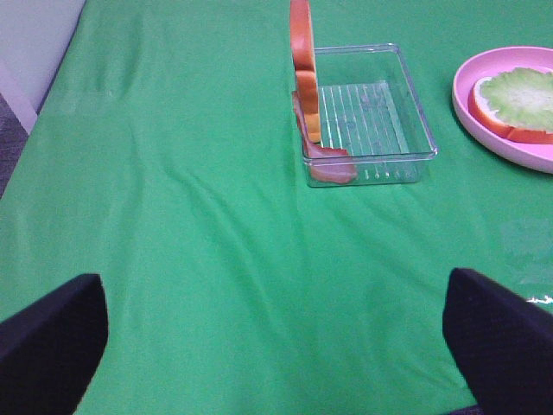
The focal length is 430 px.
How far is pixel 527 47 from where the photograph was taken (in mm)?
548

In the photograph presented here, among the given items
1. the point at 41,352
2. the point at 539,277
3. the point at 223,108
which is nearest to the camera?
the point at 41,352

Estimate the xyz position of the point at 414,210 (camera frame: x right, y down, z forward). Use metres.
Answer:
(0.141, 0.022, 0.433)

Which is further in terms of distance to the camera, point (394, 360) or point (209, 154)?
point (209, 154)

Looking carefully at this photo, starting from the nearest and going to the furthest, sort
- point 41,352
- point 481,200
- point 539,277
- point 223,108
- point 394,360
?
point 41,352
point 394,360
point 539,277
point 481,200
point 223,108

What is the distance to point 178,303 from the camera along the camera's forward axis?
1.244 feet

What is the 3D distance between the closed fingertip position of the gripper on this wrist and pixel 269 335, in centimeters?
25.5

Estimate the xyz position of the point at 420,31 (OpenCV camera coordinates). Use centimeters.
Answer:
(21.5, -23.2, 63.5)

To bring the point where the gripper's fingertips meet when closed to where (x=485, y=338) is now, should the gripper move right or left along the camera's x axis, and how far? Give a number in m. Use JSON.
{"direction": "right", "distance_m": 0.050}

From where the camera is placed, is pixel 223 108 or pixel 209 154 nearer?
pixel 209 154

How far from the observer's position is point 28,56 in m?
0.554

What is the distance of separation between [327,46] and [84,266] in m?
0.436

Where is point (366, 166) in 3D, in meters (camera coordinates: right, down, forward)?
(0.093, -0.022, 0.430)

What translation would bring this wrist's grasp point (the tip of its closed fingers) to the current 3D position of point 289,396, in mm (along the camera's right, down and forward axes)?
(11, 128, 209)

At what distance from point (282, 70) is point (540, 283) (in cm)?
39.3

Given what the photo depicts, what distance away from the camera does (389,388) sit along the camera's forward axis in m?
0.331

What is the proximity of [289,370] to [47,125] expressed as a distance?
413 mm

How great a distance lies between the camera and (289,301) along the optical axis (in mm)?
377

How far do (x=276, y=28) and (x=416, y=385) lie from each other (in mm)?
520

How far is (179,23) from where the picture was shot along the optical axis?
0.671 meters

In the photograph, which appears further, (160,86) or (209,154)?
(160,86)

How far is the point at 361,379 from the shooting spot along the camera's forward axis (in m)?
0.335

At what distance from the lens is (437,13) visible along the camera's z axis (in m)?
0.663

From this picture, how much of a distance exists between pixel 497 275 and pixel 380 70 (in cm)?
29.2

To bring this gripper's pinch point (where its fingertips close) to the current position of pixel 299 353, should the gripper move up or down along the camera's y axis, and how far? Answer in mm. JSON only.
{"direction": "down", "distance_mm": 103}

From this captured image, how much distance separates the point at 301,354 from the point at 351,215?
14.7 centimetres

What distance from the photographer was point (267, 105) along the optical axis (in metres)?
0.544
